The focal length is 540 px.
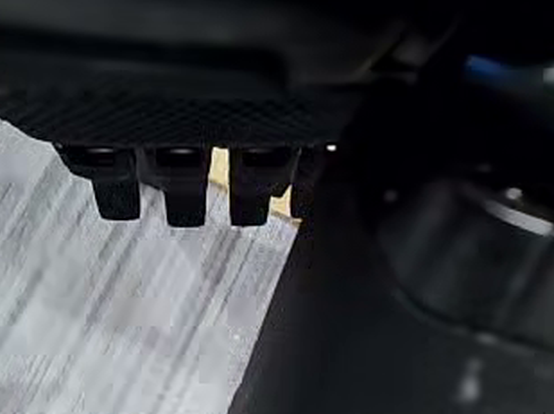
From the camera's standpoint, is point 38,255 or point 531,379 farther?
point 38,255

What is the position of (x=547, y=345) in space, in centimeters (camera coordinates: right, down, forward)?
(2.5, 1.3, 5.1)

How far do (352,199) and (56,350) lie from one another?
0.570 metres

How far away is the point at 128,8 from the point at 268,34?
1.3 centimetres

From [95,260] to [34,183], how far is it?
115 mm

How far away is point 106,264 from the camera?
59.6 centimetres

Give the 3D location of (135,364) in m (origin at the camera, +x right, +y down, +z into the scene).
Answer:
(-0.153, 0.172, 0.562)

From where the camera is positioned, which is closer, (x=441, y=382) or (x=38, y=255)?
(x=441, y=382)

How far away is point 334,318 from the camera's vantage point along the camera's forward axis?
5.7 cm

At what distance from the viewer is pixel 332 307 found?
5.7 centimetres

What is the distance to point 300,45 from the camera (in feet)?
0.187

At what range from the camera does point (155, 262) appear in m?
0.610

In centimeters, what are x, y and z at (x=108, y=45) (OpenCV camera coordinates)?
(-1.7, -1.6, 5.6)

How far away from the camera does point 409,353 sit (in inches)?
2.09

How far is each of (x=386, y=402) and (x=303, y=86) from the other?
0.035 m

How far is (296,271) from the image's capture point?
64 mm

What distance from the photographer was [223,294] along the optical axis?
61.5 centimetres

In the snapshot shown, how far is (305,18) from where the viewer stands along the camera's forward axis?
0.054 m

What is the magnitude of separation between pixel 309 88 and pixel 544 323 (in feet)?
0.112

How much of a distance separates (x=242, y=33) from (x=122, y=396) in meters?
0.562
